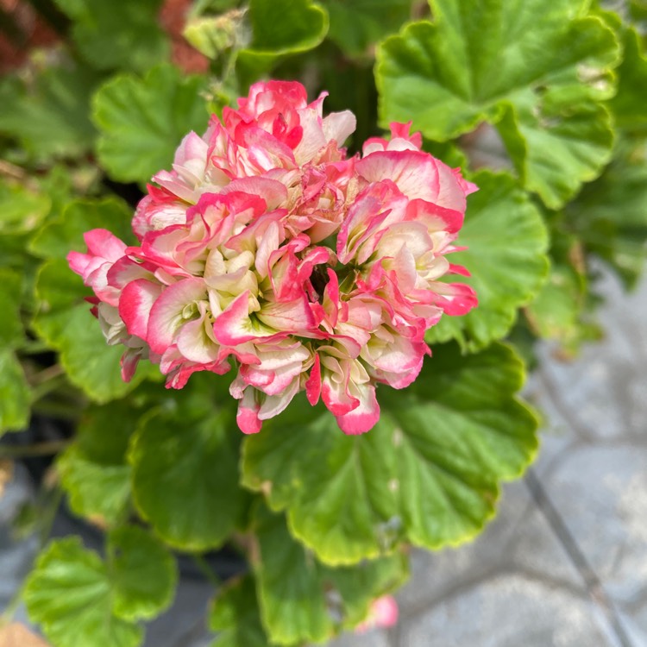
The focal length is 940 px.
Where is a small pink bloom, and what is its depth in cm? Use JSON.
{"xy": [380, 615], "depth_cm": 37.2}
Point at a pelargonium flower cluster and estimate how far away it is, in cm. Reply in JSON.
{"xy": [285, 260], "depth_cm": 21.1}
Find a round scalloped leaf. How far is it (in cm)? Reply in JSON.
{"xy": [400, 461], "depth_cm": 29.2}
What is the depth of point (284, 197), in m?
0.212
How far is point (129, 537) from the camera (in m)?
0.312
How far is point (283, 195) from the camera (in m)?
0.212
